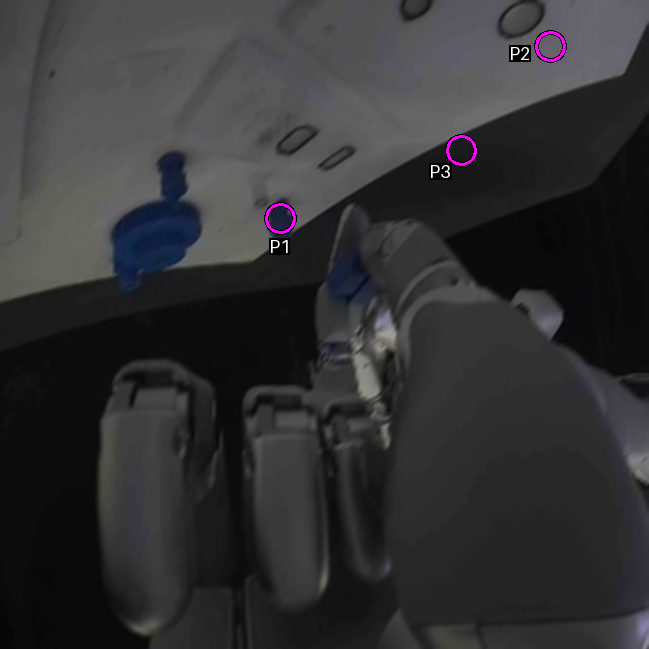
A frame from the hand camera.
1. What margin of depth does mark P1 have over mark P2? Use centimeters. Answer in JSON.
{"answer_cm": 13.7}
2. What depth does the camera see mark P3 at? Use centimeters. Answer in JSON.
{"answer_cm": 23.1}
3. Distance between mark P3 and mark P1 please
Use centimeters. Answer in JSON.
{"answer_cm": 15.9}
